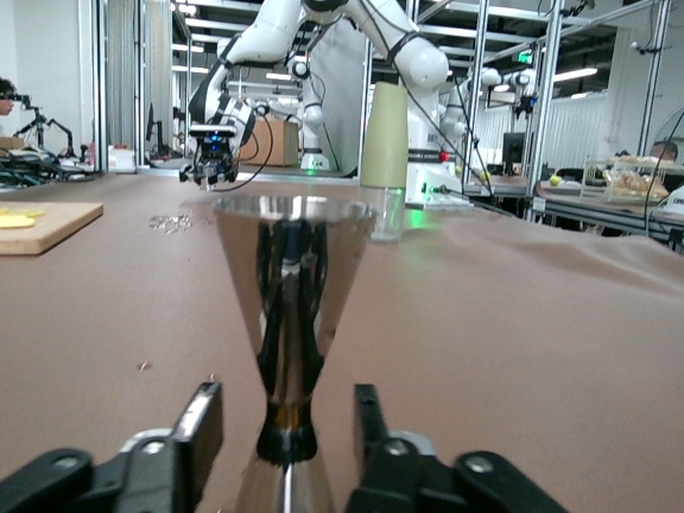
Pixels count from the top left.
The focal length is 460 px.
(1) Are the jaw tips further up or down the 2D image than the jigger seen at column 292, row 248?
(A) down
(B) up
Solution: A
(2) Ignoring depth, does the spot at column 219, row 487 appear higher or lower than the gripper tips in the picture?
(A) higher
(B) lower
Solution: B
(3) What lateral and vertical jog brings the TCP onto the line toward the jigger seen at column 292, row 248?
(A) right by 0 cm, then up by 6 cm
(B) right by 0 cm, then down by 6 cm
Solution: A
